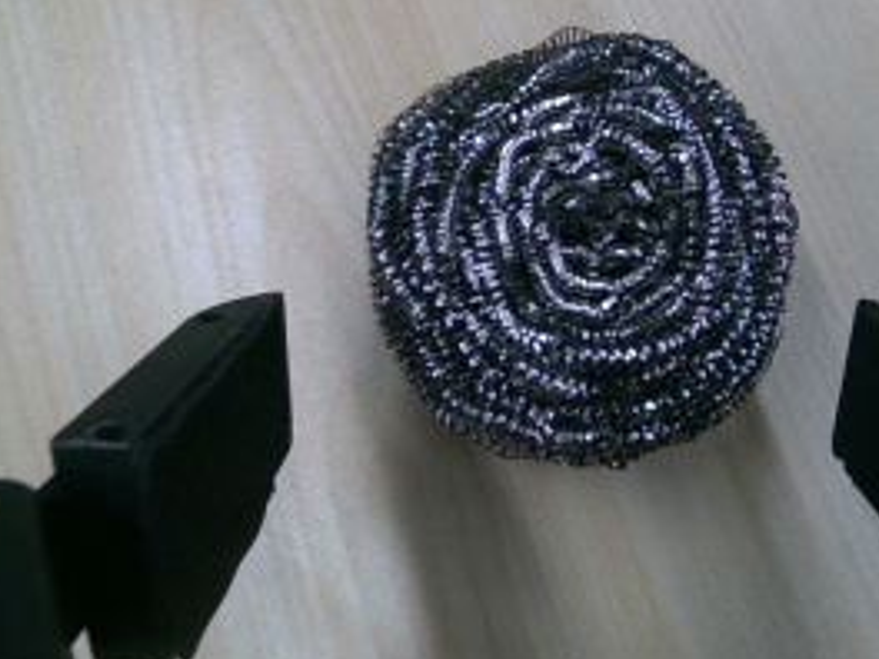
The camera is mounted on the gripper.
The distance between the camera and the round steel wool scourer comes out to 4 in.
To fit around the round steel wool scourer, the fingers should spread 2 in.
